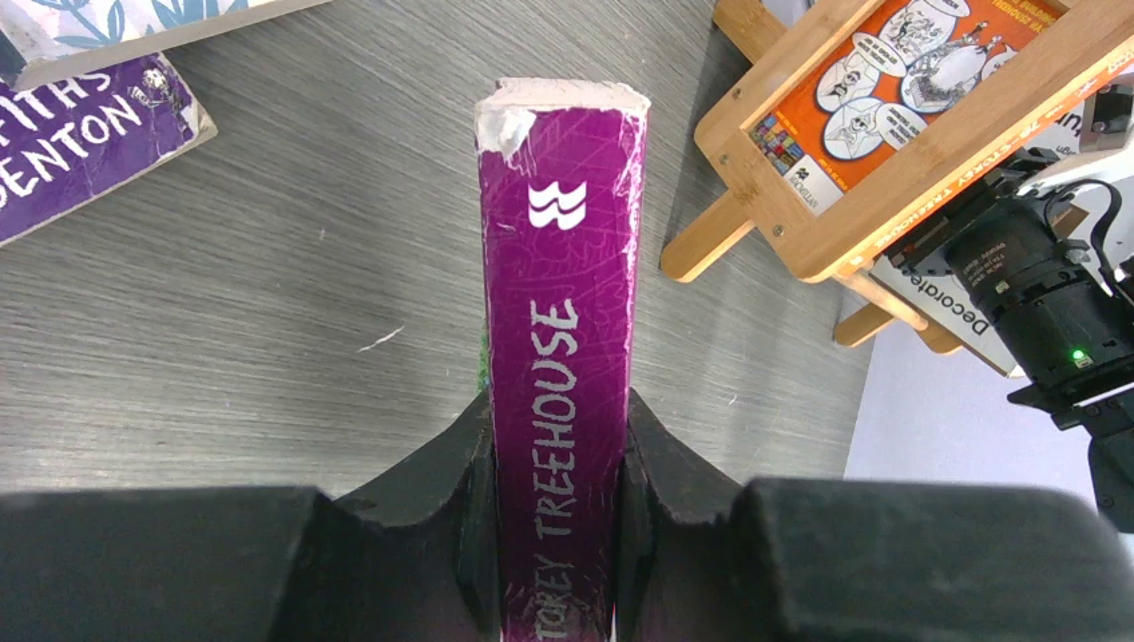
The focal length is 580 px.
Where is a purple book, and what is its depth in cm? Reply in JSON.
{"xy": [560, 127], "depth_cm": 7.6}
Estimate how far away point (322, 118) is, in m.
0.243
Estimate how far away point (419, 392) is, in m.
0.294
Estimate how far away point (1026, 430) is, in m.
0.647
